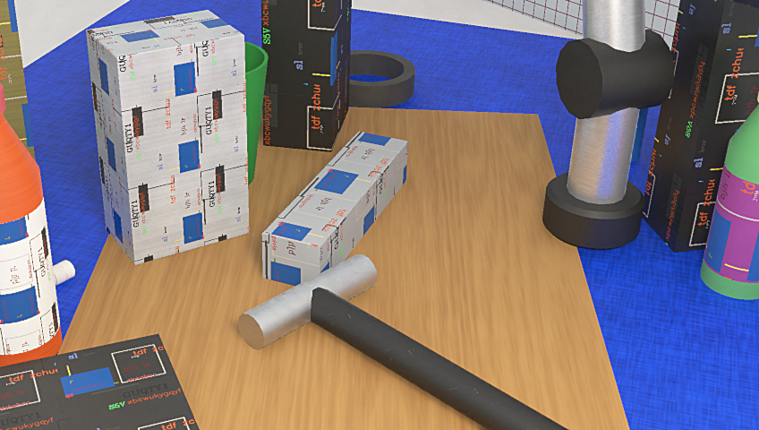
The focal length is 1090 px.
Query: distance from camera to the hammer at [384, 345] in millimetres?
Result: 711 mm
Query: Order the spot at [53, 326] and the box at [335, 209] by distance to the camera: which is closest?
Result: The spot at [53, 326]
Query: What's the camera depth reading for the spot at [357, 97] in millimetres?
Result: 1087 mm
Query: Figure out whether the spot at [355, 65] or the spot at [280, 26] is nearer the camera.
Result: The spot at [280, 26]
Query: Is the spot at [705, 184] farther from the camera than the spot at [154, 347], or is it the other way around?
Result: The spot at [705, 184]
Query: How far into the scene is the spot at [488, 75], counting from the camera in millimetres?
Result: 1178 mm
